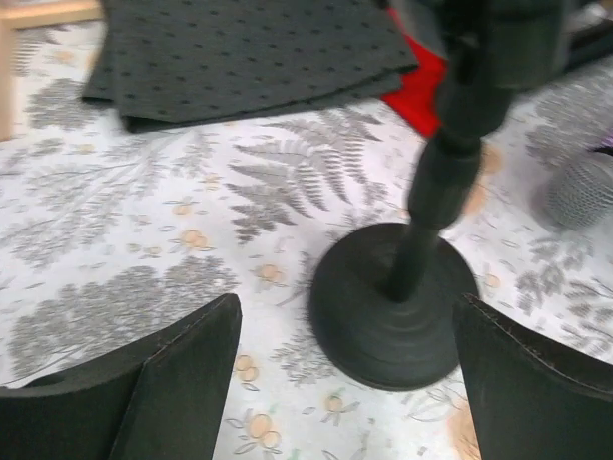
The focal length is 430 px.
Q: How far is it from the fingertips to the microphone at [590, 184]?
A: About 0.214 m
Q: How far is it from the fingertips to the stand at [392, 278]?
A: About 0.095 m
